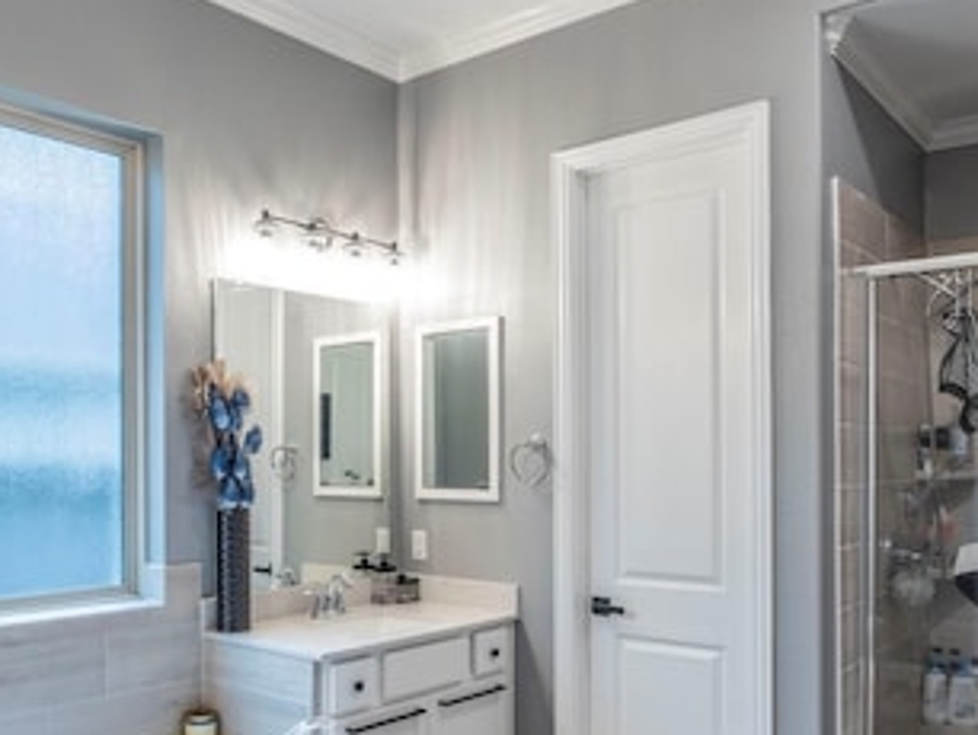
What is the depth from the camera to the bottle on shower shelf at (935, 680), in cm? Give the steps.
Opposite edges: (938, 646), (933, 724)
True size across the line of sight ≈ 25.5 cm
Size in the image = sqrt((938 - 933)^2 + (724 - 646)^2) = 78 px
Focal length ≈ 980 px
Depth = focal length * true size / size in the image = 980 * 25.5 / 78 = 320.4 cm
